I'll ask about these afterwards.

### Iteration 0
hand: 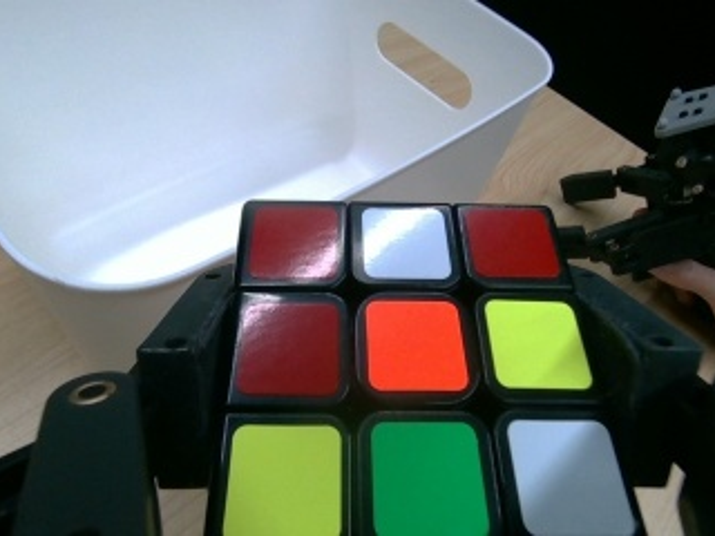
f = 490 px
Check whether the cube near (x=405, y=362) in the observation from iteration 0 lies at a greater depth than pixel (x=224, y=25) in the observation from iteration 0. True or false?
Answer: False.
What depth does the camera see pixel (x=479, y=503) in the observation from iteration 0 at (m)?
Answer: 0.066 meters.

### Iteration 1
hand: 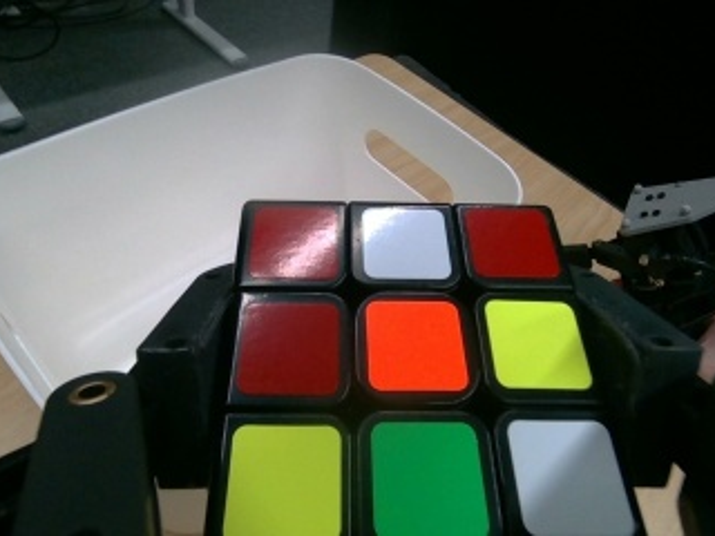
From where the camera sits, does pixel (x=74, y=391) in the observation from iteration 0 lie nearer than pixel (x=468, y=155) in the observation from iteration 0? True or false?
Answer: True.
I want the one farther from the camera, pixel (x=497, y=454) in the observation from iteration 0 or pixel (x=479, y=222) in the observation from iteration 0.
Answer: Pixel (x=479, y=222) in the observation from iteration 0.
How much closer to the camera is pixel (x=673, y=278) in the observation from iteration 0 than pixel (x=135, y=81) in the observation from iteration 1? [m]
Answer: 1.283 meters.
